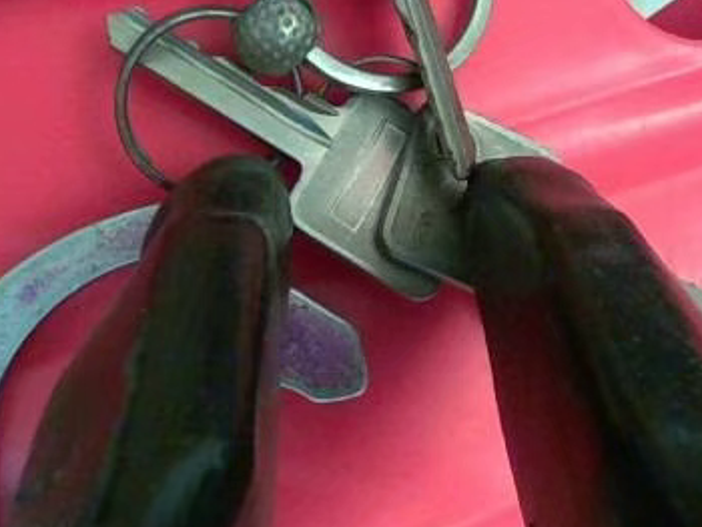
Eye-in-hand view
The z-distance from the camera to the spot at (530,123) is 11.1 centimeters.
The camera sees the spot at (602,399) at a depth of 6.2 centimeters.
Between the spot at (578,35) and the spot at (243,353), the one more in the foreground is the spot at (243,353).
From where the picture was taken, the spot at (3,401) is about 10.6 centimeters away.
